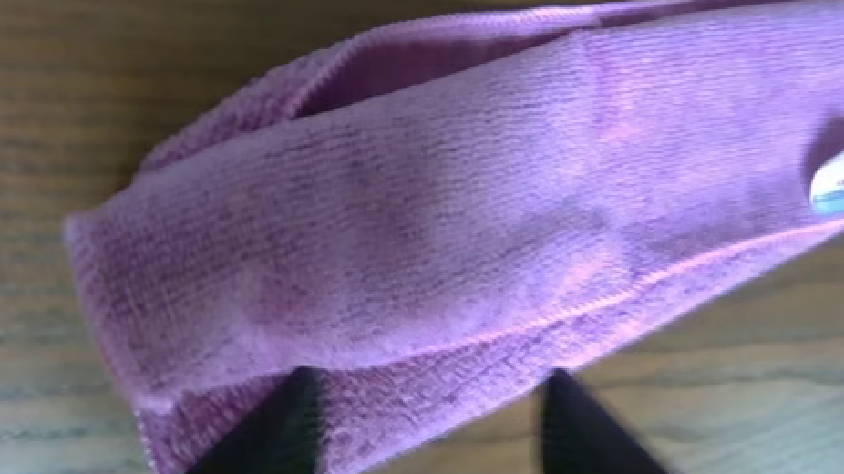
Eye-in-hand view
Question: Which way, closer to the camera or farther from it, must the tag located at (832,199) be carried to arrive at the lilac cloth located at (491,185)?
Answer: closer

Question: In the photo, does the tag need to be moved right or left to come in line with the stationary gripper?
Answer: left

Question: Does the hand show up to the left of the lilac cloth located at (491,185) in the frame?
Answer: Yes.

